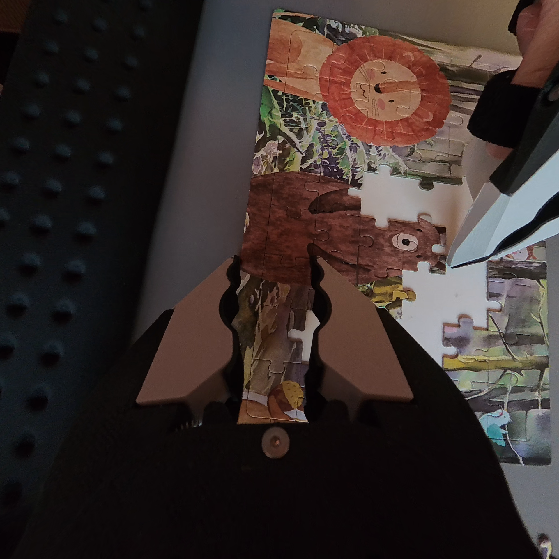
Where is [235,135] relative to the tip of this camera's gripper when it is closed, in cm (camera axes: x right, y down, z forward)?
(-2.9, -8.7, 1.0)

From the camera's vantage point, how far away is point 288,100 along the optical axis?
169 millimetres

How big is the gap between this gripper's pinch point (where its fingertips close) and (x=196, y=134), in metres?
0.104

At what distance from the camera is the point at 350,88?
173 mm

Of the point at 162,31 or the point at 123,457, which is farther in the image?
the point at 162,31

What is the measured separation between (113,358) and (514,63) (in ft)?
1.175

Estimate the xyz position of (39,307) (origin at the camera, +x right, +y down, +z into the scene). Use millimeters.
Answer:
(-127, 15, 124)

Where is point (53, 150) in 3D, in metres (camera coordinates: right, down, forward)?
(-0.129, -0.073, 0.134)

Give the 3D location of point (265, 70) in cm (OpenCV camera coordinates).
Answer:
(-1.0, -15.2, 17.1)

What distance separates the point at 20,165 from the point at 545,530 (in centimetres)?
38.4

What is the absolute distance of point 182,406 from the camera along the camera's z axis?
6.2 centimetres

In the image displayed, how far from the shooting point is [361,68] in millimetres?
176

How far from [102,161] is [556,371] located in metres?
0.320

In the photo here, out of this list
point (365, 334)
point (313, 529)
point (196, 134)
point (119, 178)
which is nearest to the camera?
point (313, 529)

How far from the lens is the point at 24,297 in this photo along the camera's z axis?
0.124 metres

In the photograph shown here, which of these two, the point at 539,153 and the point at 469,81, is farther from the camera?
the point at 469,81

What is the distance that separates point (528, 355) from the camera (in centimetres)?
16.0

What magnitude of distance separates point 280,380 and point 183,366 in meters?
0.090

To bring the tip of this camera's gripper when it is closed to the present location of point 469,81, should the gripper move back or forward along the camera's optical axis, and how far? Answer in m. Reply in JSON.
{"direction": "forward", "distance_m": 0.028}

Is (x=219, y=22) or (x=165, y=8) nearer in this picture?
(x=165, y=8)

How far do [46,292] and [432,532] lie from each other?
17.6 cm

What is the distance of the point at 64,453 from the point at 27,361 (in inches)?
4.18

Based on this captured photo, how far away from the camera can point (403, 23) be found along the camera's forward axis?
183mm

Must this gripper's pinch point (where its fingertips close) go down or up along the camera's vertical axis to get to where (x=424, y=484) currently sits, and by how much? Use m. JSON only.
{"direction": "down", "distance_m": 0.052}

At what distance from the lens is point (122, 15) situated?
0.146 m

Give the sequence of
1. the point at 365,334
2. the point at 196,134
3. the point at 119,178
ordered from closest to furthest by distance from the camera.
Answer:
the point at 365,334 → the point at 119,178 → the point at 196,134

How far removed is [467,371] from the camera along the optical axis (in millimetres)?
156
